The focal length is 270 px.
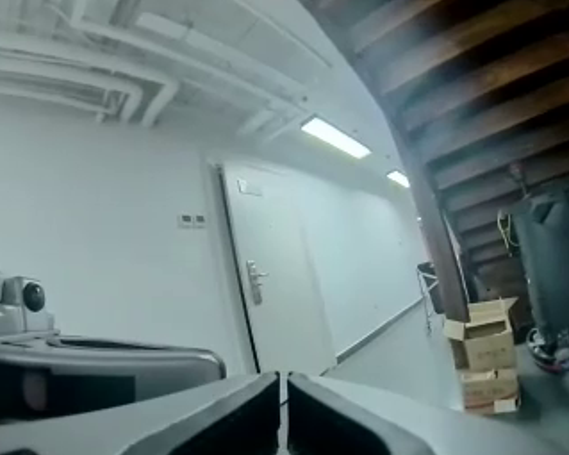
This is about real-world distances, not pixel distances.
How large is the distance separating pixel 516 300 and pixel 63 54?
12.102 feet

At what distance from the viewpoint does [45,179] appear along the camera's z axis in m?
1.24

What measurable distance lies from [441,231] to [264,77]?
177.0 cm

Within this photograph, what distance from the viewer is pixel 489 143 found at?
153.0 cm

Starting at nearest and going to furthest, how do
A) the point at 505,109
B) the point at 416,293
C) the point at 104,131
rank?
the point at 505,109, the point at 104,131, the point at 416,293

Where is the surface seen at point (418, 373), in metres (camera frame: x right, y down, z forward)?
(1.053, 1.137, 1.808)

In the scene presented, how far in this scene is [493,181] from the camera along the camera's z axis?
5.618 feet

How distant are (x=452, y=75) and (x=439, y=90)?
10.9 cm

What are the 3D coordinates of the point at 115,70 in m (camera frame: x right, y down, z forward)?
(-1.000, -0.945, 1.320)

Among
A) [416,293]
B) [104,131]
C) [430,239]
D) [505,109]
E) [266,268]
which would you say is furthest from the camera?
[416,293]

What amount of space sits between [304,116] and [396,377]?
234.0cm

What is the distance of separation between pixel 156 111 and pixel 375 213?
12.095ft

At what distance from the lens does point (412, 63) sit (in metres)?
1.25

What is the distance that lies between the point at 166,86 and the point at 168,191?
0.71m

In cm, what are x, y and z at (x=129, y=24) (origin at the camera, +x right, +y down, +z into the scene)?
(-93.8, -125.3, 128.8)

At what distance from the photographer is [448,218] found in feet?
6.63

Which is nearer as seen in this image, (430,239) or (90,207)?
(90,207)

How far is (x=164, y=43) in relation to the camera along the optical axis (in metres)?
1.37

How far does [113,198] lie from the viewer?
1.51 metres

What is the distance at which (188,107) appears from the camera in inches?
84.99

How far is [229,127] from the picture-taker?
2.46 meters

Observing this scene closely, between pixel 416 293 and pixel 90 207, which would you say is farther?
pixel 416 293

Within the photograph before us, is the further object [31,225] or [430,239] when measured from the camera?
[430,239]
